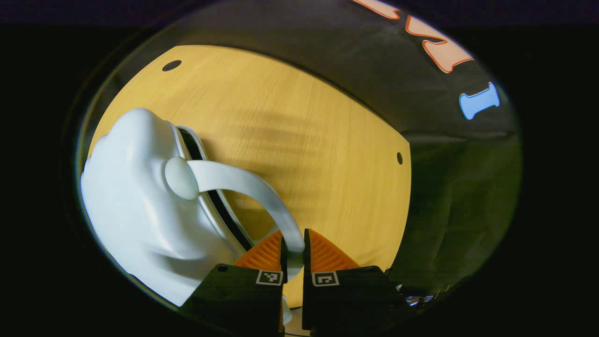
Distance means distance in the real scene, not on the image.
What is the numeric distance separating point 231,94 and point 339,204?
33.7cm

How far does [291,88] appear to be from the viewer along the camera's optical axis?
0.291 m

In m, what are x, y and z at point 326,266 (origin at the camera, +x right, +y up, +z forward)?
(0.018, -0.069, 0.077)

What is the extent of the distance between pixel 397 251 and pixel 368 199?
37.4 cm

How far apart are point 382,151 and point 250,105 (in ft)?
1.354

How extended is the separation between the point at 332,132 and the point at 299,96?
0.121 meters

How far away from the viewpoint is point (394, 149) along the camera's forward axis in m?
0.481

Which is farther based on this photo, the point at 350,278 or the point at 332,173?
the point at 332,173

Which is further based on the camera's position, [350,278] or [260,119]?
[260,119]

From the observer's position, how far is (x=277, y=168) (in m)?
0.253

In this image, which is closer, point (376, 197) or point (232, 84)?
point (232, 84)

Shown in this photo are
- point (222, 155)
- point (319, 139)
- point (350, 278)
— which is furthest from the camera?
point (319, 139)

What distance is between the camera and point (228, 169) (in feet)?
0.314

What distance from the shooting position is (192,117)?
186mm

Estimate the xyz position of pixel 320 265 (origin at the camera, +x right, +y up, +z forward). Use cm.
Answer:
(1.4, -6.9, 7.9)

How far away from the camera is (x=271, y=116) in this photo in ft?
0.858

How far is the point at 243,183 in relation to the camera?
0.321ft

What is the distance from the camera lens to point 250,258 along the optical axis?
8.2 cm

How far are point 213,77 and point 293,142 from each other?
0.231 metres

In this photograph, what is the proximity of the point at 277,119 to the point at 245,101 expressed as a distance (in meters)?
0.074

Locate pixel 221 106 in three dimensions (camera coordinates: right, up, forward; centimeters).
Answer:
(-13.6, 12.9, 21.5)

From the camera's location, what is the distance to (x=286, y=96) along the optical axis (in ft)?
0.930

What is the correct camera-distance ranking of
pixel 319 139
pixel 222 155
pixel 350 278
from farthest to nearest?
pixel 319 139 → pixel 222 155 → pixel 350 278
